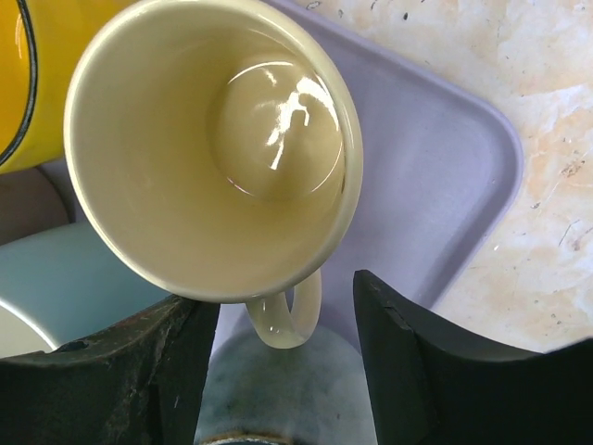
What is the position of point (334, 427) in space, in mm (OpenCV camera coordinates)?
(15, 78, 140)

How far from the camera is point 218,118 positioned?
5.84 inches

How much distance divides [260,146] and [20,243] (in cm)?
10.2

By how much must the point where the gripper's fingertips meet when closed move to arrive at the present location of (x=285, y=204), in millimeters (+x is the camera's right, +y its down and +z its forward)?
(-1, -29, 5)

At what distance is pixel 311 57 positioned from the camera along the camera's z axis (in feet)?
0.267

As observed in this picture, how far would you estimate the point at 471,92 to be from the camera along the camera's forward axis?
0.542ft

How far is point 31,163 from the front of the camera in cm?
13.0

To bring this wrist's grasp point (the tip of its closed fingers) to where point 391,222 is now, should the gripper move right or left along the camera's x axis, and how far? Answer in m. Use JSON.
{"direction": "right", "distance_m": 0.053}

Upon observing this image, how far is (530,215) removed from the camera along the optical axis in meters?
0.179

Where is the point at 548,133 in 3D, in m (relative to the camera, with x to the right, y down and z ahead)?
(0.117, -0.042, 0.166)

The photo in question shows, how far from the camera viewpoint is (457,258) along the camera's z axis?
18.7 cm

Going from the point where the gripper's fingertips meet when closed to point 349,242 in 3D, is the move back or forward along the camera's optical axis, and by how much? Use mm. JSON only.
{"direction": "forward", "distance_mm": 46}

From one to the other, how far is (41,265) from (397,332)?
0.122 metres

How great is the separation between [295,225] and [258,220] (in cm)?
1.7

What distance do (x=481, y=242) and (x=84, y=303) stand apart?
17.5 centimetres

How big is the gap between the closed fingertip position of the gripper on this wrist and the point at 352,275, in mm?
63

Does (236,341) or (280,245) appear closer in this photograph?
(280,245)

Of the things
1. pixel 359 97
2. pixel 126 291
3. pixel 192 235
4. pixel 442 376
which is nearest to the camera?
pixel 442 376

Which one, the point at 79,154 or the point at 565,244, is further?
the point at 565,244

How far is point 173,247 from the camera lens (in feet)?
0.379

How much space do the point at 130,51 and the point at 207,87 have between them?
0.042 m

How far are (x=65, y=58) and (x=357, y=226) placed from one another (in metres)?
0.141

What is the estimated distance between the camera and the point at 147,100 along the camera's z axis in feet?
0.376

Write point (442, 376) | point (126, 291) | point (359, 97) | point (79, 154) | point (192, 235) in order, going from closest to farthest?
point (442, 376), point (79, 154), point (192, 235), point (126, 291), point (359, 97)

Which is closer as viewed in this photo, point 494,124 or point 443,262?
point 494,124

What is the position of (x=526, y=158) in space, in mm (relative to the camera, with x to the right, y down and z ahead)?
(109, -32, 171)

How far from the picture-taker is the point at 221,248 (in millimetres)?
122
